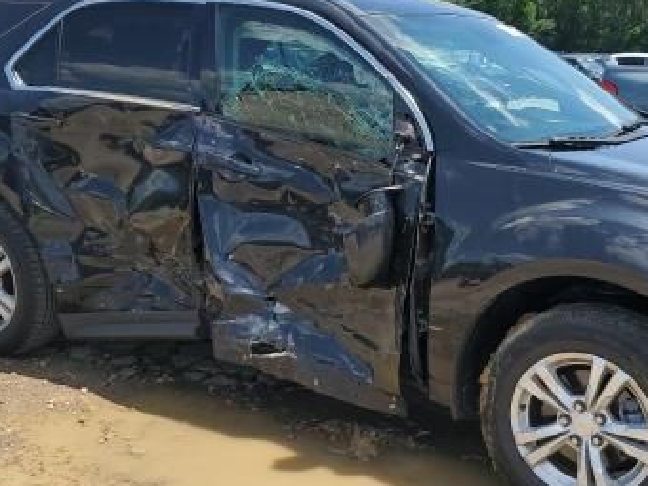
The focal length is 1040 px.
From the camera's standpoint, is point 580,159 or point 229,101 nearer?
point 580,159

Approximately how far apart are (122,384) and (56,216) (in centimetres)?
85

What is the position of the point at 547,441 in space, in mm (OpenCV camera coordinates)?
(784, 695, 3578)

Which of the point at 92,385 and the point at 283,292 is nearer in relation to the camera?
the point at 283,292

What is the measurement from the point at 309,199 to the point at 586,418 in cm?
139

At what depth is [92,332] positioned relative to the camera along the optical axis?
5.01m

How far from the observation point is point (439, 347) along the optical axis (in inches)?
149

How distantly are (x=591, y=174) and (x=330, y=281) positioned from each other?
3.63 feet

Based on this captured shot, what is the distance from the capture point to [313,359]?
4.16 meters

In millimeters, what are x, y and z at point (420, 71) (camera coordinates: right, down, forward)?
(369, -654, 3992)

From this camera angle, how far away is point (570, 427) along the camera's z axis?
11.5ft

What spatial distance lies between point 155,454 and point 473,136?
1.83m

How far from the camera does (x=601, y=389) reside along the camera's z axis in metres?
3.43

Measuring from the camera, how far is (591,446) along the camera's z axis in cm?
347

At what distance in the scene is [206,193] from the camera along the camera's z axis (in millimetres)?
4465

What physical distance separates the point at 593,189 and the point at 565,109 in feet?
2.93

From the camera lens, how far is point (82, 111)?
491 centimetres

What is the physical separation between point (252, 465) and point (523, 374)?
1199 millimetres

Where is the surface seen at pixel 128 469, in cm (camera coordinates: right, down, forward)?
(-77, 90, 417)

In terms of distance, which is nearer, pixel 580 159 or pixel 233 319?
pixel 580 159

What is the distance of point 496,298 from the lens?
365 centimetres
